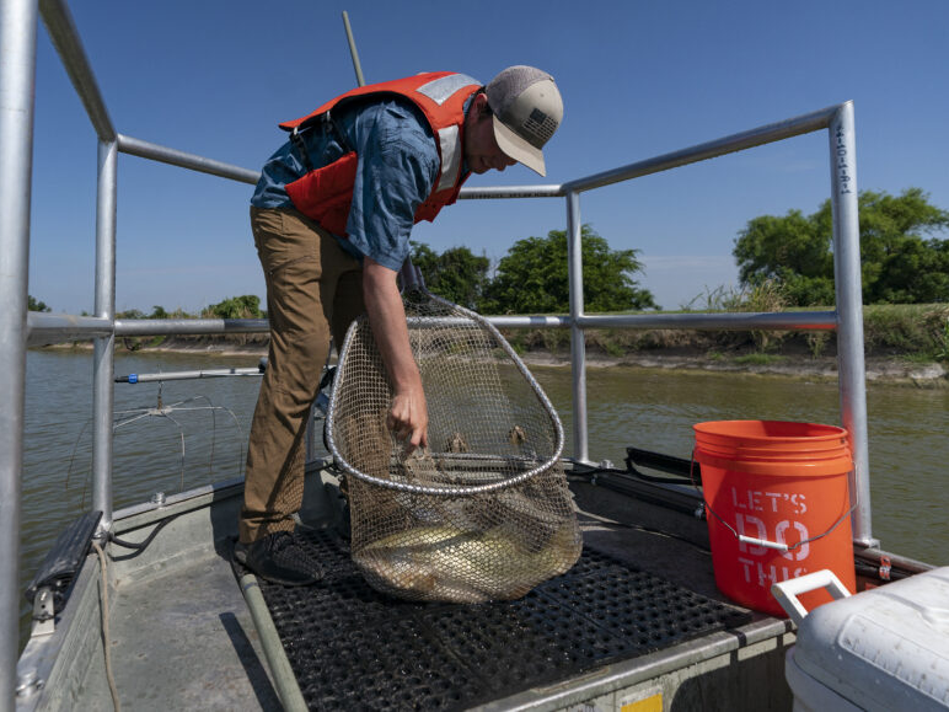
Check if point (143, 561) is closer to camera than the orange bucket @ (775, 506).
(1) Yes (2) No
2
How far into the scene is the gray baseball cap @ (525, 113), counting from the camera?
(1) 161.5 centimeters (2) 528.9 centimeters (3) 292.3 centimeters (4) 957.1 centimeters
1
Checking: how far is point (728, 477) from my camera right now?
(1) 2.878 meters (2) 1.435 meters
2
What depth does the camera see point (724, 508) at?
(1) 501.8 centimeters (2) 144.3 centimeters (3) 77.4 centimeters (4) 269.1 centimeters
2
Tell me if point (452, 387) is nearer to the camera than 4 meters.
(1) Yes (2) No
1
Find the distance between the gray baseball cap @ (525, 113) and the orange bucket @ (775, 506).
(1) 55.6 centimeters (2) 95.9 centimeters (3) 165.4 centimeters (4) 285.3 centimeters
2
